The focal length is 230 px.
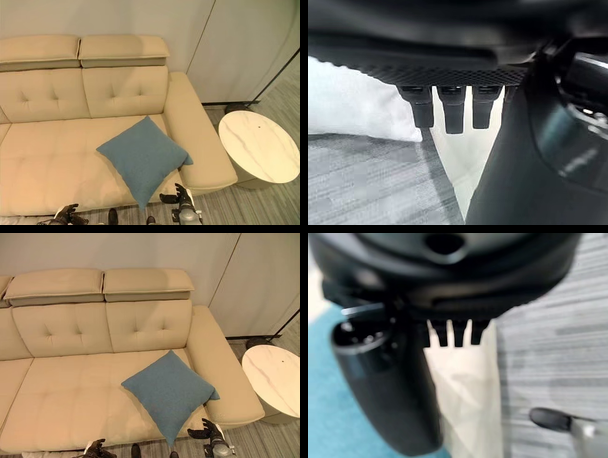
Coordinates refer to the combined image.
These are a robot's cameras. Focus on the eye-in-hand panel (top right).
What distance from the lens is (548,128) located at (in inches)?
2.51

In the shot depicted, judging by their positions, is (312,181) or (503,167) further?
(312,181)

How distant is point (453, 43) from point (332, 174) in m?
0.611

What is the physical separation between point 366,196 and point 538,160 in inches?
23.16

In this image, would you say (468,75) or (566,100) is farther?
(468,75)

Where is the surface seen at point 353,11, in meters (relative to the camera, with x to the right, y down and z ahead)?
(-0.024, -0.024, 0.056)

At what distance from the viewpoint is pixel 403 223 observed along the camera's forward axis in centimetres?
56.8

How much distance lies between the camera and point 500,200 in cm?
8.0

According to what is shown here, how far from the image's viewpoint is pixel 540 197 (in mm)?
68

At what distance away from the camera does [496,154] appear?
0.083 metres

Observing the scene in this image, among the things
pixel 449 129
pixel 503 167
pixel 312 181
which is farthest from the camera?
pixel 312 181

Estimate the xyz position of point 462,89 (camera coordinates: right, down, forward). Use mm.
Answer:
(3, -12, 122)

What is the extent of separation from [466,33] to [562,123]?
35mm

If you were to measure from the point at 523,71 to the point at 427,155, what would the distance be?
21.39 inches

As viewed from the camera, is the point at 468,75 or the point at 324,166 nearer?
the point at 468,75

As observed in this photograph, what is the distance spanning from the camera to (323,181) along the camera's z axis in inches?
22.42

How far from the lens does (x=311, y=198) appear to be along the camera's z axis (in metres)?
0.561

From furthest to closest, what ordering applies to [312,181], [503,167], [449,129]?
[312,181] → [449,129] → [503,167]

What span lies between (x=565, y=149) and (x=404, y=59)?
0.177 ft

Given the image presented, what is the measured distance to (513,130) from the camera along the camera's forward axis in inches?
2.93

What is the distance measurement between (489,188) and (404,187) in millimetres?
539

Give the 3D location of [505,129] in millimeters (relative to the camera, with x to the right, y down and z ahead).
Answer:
(16, 6, 79)

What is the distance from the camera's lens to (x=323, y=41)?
64 mm
